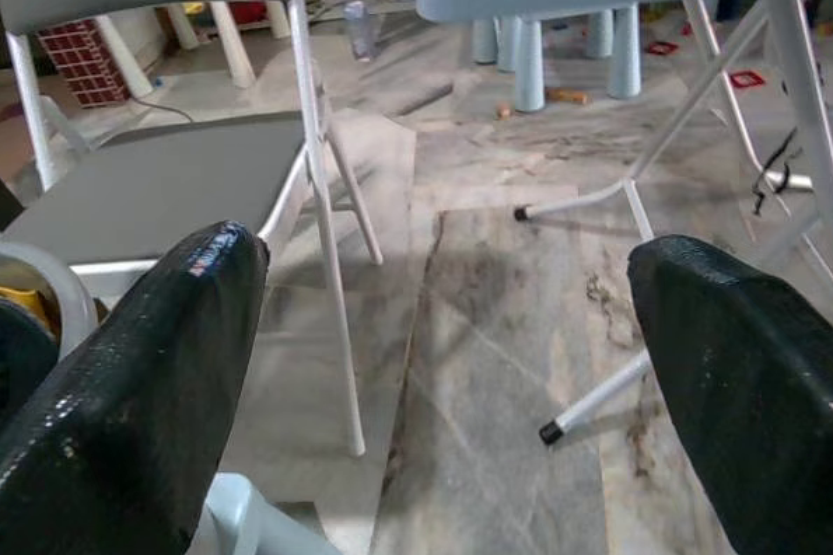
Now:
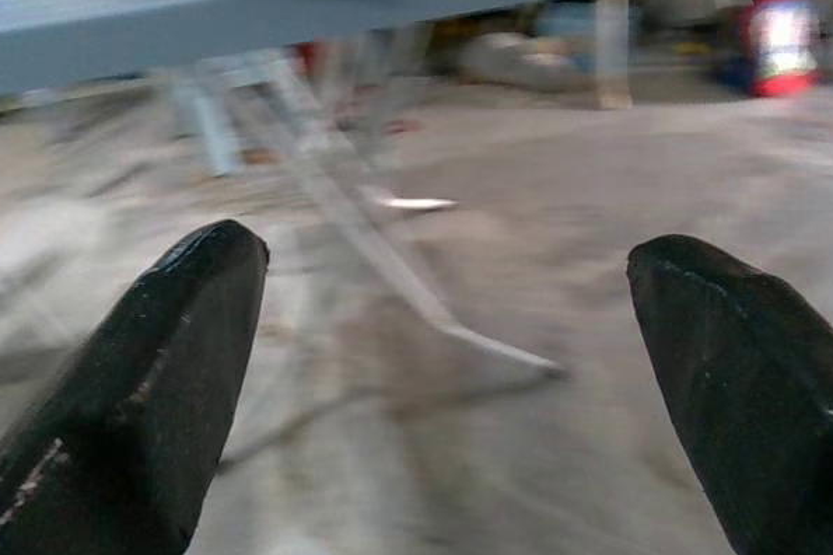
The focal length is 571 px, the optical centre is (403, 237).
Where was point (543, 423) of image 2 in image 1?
out of view
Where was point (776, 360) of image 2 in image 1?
on the gripper
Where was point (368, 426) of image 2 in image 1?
hidden
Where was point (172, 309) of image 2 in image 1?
on the gripper
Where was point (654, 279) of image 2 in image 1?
on the gripper
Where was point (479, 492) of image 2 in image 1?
out of view
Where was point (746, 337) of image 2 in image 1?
on the gripper
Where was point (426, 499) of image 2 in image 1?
hidden
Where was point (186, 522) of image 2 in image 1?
on the gripper
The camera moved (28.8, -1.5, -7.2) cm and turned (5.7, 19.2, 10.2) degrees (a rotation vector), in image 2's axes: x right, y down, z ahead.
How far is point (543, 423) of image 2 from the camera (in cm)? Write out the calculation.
Match in image 1: out of view, so can't triangulate
Depth ~ 92.7 cm
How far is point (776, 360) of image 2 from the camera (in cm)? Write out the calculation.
Match in image 1: it moves with the camera, so can't triangulate
Depth ~ 6.4 cm
